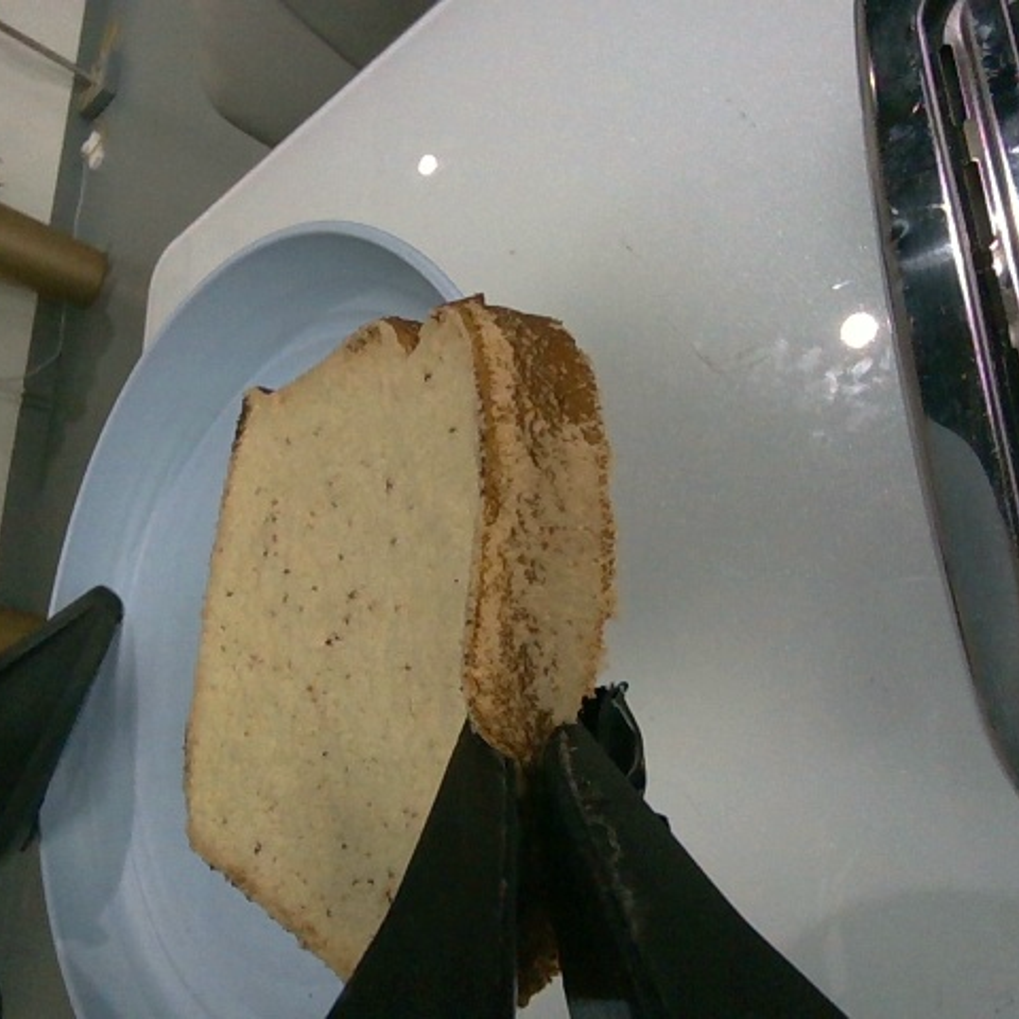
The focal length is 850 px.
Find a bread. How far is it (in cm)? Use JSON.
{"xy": [410, 561], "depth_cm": 13.3}
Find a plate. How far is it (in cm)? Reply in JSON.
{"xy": [156, 939], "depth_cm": 24.2}
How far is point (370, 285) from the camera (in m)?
0.20
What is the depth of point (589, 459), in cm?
10.3
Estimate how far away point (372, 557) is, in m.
0.15
